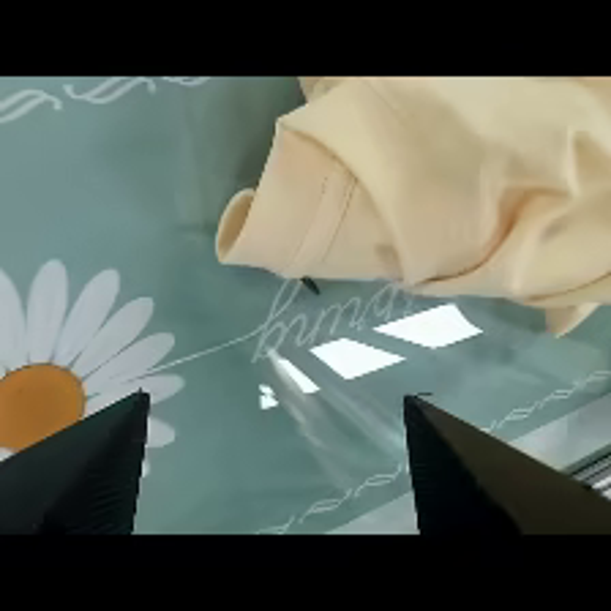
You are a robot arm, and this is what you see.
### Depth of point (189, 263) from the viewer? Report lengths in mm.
274

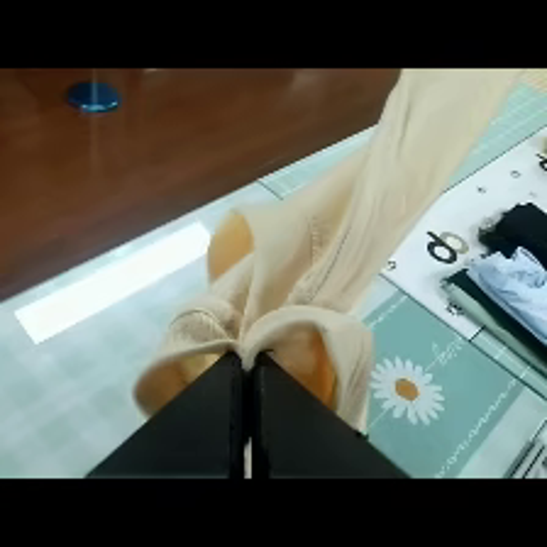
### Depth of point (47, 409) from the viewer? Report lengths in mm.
770

